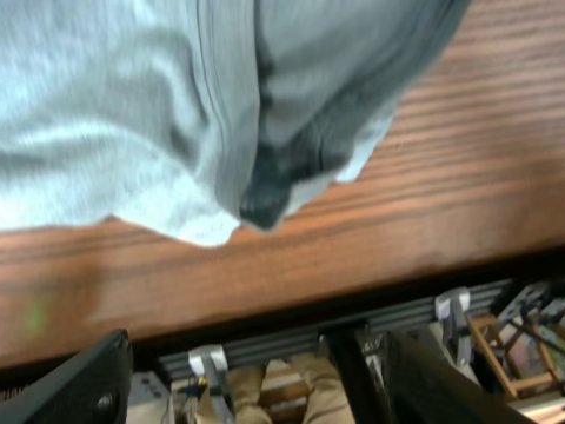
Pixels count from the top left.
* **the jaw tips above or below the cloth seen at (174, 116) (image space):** Below
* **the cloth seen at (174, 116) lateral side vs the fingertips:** Left
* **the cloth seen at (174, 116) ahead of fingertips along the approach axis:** 3in
